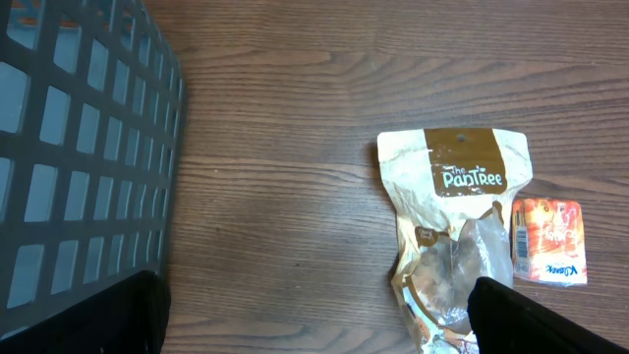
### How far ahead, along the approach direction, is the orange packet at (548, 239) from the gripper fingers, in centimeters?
16.5 centimeters

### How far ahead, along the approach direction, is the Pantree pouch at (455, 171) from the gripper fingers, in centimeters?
18.4 centimeters

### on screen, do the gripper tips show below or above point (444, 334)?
above

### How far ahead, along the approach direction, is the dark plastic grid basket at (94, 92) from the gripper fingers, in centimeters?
10.7 centimeters

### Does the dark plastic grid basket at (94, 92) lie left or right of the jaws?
left

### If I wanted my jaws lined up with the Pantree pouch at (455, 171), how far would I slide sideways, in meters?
0.123 meters right

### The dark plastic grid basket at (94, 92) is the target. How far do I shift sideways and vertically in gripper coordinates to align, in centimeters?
12.2 centimeters left and 3.7 centimeters up

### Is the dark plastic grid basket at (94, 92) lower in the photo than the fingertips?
no

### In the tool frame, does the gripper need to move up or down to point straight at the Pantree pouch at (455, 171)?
down

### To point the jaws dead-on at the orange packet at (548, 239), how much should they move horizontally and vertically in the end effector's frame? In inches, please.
8.4 inches right and 4.2 inches down

